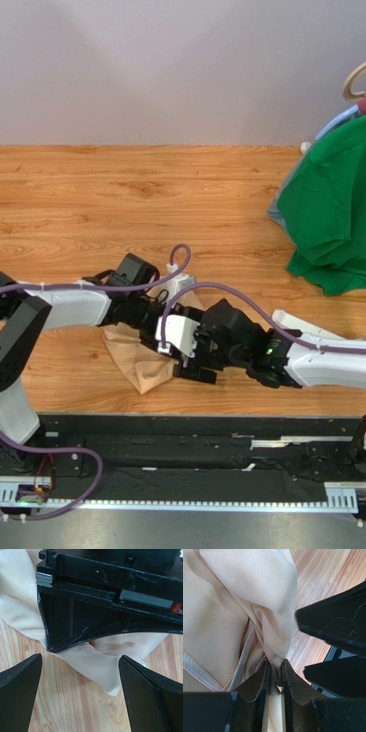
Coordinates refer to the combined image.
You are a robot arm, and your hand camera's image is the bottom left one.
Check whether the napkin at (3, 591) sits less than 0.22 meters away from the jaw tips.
Yes

